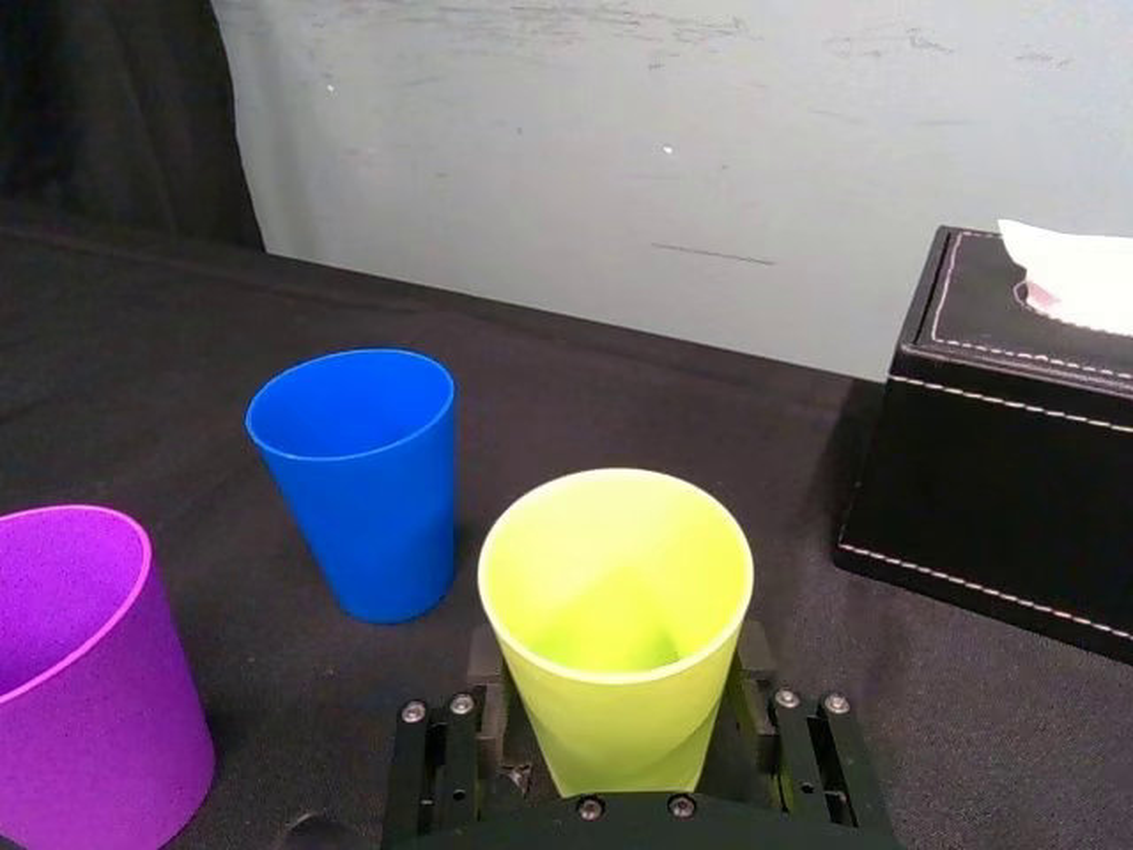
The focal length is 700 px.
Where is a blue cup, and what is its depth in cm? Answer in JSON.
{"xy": [354, 480], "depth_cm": 19.8}
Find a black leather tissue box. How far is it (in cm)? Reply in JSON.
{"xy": [1027, 445], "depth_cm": 20.8}
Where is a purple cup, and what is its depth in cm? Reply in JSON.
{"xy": [80, 684], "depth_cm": 14.1}
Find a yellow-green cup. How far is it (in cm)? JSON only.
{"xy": [618, 618], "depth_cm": 18.6}
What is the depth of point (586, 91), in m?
0.63
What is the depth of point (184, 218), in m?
0.79
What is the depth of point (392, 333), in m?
0.43
